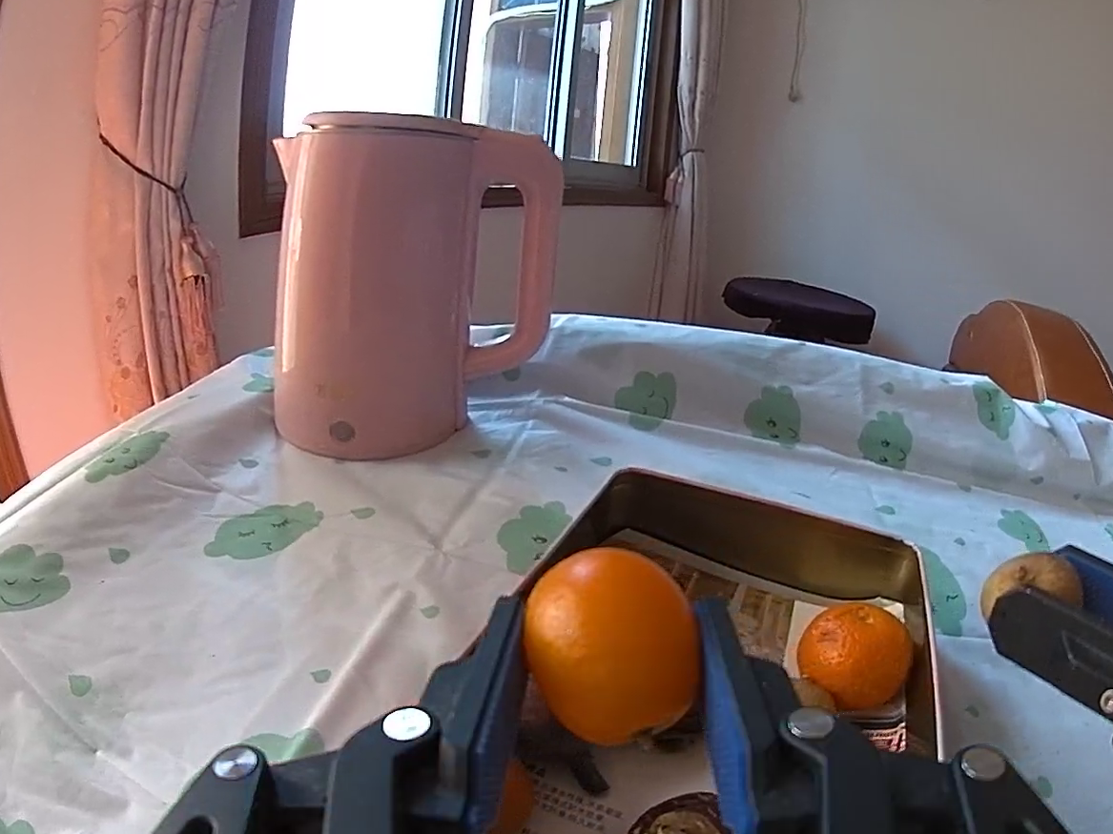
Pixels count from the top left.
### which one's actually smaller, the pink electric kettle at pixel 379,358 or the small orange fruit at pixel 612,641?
The small orange fruit.

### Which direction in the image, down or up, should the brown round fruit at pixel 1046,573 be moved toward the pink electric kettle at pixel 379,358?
Up.

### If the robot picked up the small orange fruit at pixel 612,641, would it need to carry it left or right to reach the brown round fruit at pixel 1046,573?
Right.

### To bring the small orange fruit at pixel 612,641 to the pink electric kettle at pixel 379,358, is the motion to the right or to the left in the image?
Left.

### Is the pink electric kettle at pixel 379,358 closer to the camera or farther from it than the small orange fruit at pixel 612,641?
Farther.

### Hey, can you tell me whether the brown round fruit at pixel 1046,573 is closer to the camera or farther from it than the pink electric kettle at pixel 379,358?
Closer.

